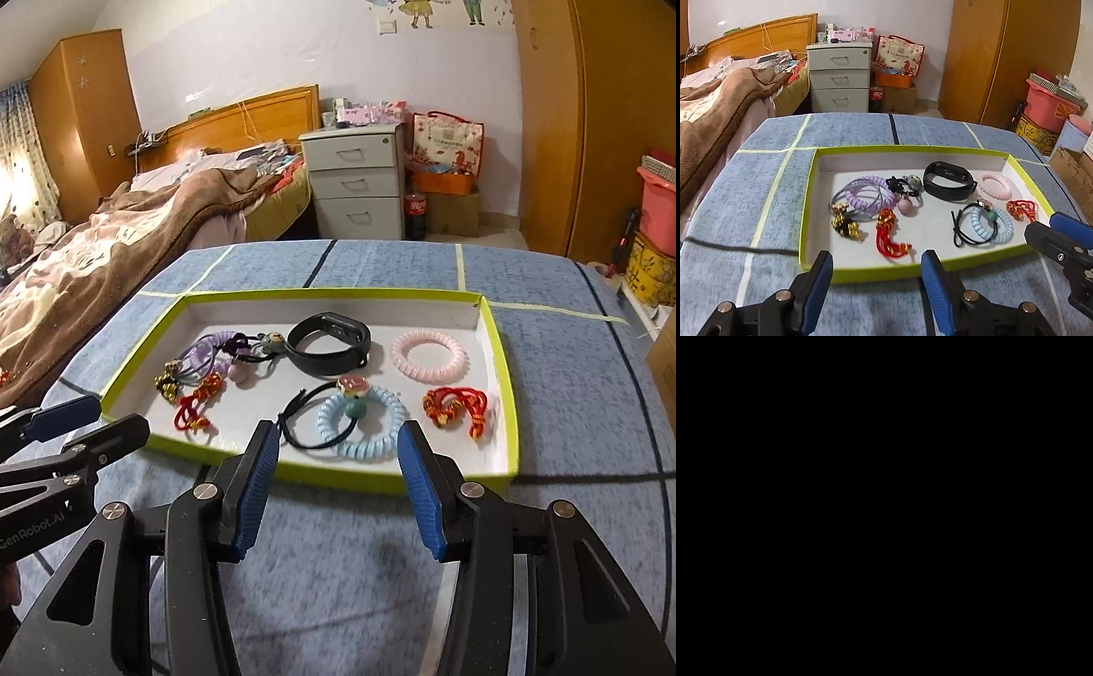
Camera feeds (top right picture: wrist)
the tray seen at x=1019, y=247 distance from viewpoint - 0.155 meters
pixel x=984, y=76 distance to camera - 0.964 meters
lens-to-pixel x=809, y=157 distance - 0.271 meters
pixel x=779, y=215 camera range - 0.189 meters
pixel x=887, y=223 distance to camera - 0.188 meters
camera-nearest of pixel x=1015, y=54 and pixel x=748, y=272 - pixel x=748, y=272
